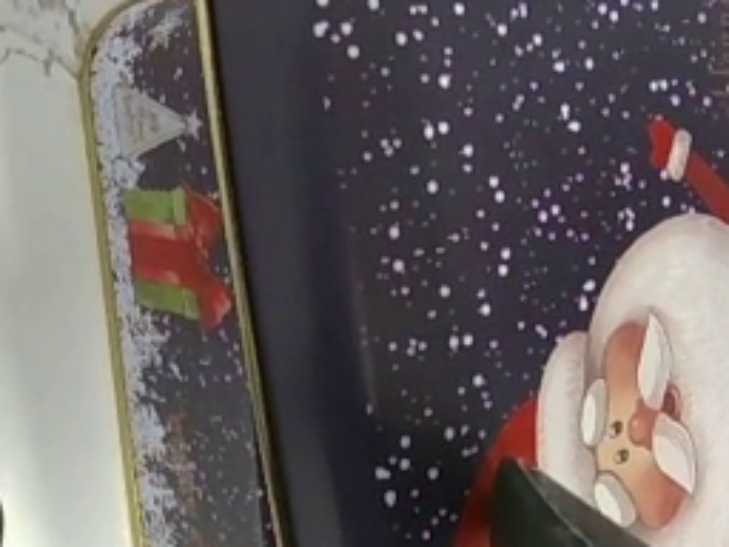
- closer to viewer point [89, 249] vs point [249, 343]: point [249, 343]
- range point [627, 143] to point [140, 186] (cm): 7.0
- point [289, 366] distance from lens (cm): 13.8
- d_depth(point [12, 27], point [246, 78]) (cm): 3.2
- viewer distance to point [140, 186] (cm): 16.4
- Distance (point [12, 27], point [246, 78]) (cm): 5.2
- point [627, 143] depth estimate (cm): 16.5
